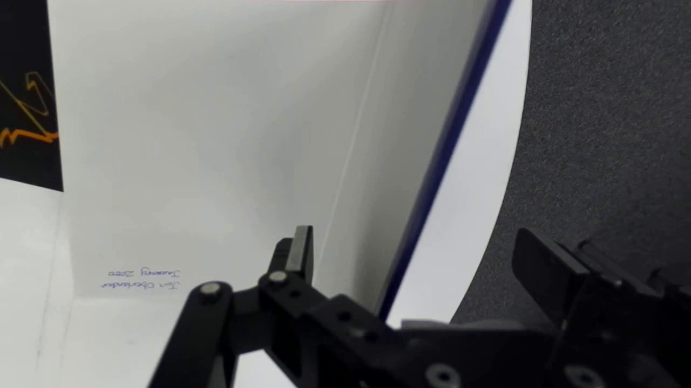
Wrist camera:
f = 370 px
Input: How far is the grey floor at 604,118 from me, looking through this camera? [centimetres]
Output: Roughly 137.4 cm from the viewpoint.
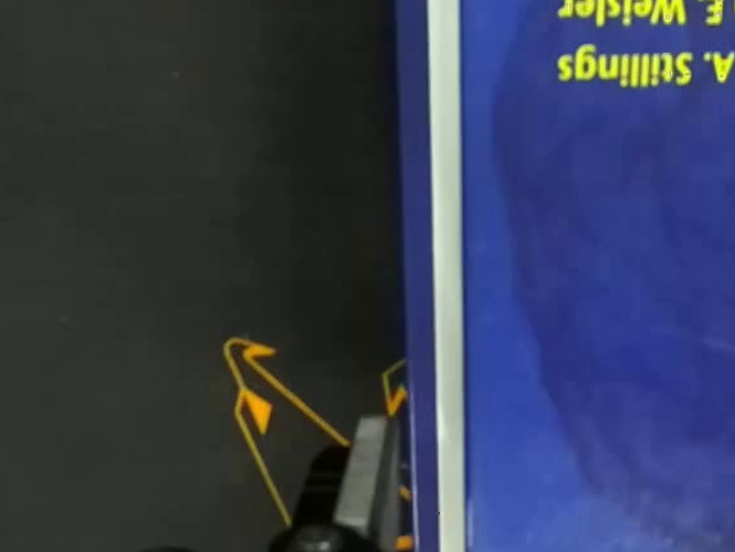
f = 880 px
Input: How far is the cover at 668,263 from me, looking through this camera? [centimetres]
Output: Roughly 13.7 cm from the viewpoint.
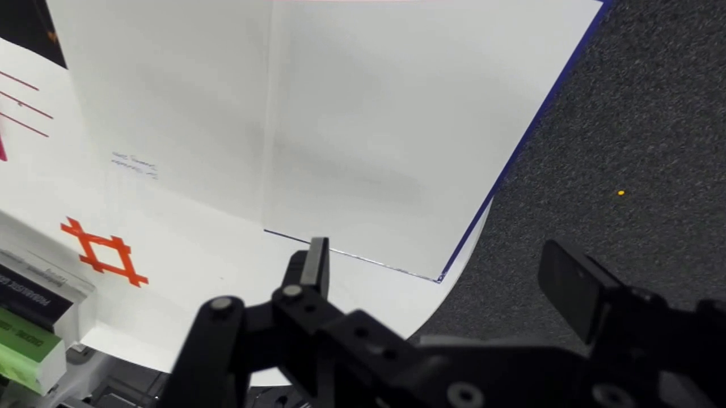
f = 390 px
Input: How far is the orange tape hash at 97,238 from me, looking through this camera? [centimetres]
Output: Roughly 54.3 cm from the viewpoint.
